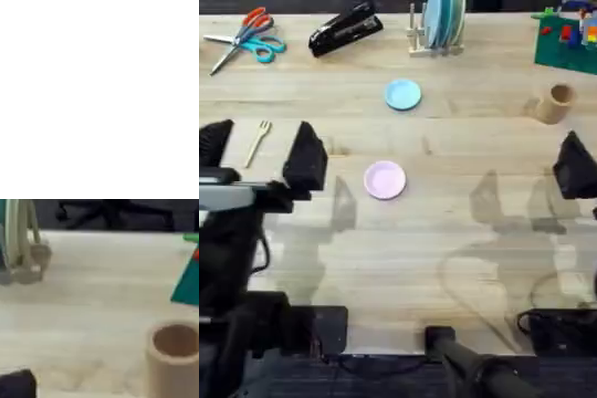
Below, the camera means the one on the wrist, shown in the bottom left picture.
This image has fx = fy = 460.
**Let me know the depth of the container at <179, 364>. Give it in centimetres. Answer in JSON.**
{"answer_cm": 36.4}

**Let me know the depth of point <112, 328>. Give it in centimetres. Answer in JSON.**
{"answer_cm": 49.7}

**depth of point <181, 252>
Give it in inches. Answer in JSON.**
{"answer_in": 24.4}

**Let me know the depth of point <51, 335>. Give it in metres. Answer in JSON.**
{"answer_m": 0.496}

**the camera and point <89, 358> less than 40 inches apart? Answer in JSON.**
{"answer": true}

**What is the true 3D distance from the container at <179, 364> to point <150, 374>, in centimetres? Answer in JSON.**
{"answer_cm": 3.6}

